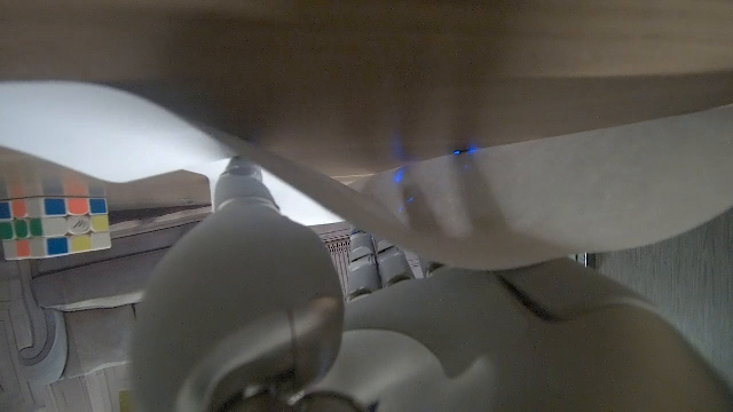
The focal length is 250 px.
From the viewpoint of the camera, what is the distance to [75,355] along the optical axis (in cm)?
67.5

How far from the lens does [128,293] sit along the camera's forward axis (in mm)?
694

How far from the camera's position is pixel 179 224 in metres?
0.697

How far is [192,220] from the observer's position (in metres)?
0.699

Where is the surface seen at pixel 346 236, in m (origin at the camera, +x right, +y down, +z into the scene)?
(-0.048, 0.062, 0.760)

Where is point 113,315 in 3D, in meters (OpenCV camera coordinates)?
(-0.680, 0.256, 0.697)

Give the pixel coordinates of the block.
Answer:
[52,223]

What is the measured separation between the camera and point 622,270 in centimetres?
139.4

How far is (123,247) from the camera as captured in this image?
2.262 ft

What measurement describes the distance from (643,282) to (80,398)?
2.293 metres

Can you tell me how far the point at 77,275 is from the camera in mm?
667

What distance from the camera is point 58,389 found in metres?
0.672

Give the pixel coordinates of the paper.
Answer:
(538, 196)
